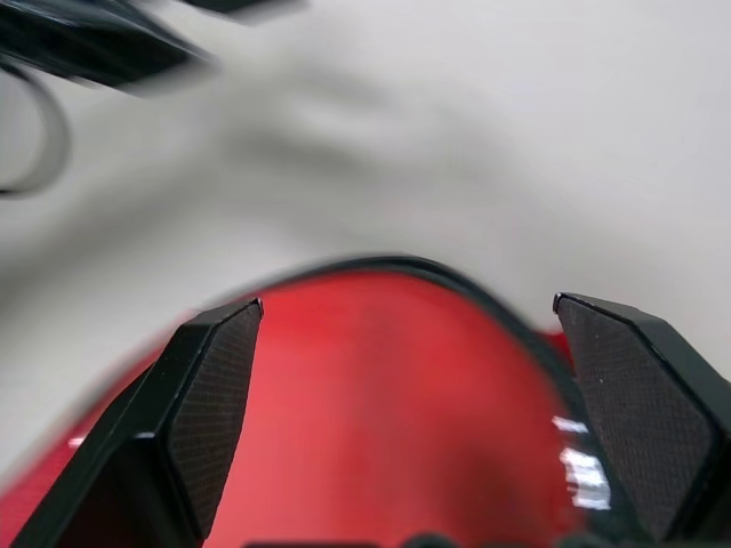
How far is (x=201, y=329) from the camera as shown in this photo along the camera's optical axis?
0.254ft

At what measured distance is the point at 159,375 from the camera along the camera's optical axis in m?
0.07

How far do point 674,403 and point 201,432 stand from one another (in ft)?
0.23

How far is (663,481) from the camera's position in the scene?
0.217 ft

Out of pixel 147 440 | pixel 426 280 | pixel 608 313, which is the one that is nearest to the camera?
pixel 147 440

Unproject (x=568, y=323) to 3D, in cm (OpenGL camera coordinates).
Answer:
(4.7, -1.1, -10.0)

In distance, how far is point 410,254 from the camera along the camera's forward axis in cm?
19.8

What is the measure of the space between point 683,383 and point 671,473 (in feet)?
0.04

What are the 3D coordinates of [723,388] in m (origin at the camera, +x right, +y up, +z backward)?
(0.051, -0.016, -0.063)

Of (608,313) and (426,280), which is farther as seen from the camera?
(426,280)

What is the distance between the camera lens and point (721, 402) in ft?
0.20

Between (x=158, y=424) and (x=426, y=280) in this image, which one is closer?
(x=158, y=424)

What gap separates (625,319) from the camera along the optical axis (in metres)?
0.08

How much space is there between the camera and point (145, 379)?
0.07 meters

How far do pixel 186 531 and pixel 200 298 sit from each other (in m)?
0.15

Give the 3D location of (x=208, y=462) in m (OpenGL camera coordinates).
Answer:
(-0.024, -0.030, -0.071)

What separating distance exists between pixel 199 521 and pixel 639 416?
0.234 ft

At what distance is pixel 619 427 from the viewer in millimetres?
78

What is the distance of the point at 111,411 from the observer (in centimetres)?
6.3

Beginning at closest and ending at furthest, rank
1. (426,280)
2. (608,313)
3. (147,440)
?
(147,440) → (608,313) → (426,280)

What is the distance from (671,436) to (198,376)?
2.77 inches
